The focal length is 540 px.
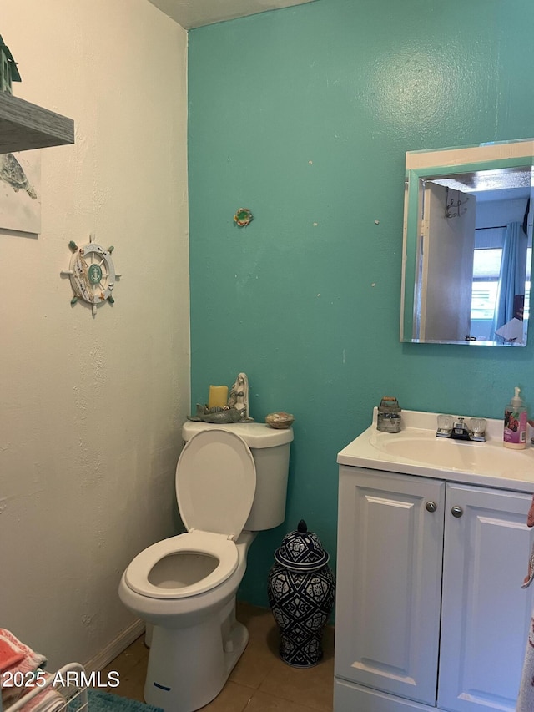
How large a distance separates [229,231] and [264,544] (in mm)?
1331

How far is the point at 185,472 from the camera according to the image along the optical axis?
6.91 feet

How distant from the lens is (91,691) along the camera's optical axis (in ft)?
5.77

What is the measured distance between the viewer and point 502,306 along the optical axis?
5.90 ft

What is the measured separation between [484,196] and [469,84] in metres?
0.38

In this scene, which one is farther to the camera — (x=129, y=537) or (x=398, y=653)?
(x=129, y=537)

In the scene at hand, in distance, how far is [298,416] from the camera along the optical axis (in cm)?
218

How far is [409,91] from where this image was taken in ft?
6.18

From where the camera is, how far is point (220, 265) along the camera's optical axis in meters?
2.28

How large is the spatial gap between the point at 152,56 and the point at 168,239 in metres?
0.69

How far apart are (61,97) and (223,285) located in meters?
0.91

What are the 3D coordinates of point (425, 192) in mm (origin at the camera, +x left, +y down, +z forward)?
(-559, -575, 1886)

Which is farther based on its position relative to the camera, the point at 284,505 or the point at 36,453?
the point at 284,505

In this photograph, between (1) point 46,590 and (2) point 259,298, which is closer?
(1) point 46,590

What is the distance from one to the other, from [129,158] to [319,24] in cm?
87

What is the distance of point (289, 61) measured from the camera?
2.07 m

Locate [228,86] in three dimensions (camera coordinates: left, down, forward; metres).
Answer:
(0.16, -1.10, 2.19)

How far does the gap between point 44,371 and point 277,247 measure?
101 cm

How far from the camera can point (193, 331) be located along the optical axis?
2363 millimetres

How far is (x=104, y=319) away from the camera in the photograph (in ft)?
6.16

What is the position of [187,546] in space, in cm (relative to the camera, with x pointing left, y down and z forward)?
(29, 69, 195)
